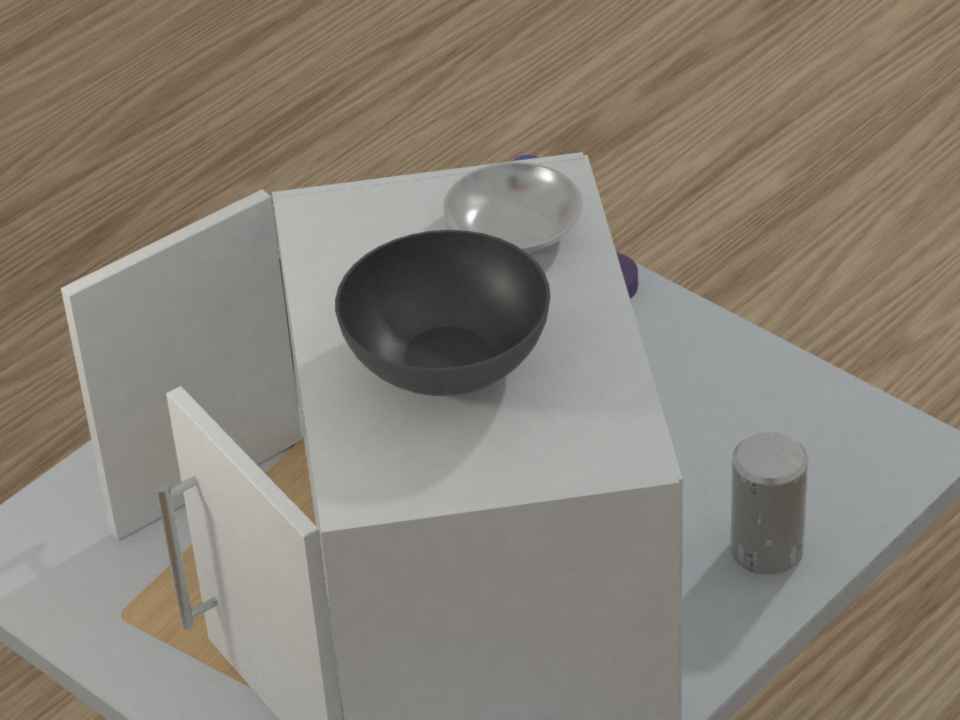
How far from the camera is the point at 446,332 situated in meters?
2.17

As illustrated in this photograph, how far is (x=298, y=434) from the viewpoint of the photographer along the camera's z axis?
251.5 cm

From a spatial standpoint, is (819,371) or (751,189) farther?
(751,189)

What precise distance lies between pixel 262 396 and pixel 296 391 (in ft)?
0.41

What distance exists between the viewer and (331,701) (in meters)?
2.14

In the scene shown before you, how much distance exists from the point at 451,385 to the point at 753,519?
1.267 ft

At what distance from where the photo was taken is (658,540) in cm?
207.2

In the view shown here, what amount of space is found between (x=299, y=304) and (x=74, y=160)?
1.73 m

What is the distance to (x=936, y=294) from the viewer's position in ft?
11.65

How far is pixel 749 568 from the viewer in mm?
2362

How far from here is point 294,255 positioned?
88.98 inches

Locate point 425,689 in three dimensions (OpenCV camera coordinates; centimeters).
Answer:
(-4.4, 26.8, 214.8)

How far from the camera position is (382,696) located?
214.6cm

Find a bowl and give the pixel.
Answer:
(515, 204)

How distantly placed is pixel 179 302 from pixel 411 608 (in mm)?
403

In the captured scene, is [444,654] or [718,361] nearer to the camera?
[444,654]

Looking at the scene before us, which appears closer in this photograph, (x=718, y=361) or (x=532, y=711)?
(x=532, y=711)

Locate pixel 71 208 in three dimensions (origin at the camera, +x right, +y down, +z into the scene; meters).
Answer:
(-0.585, -0.217, 3.778)
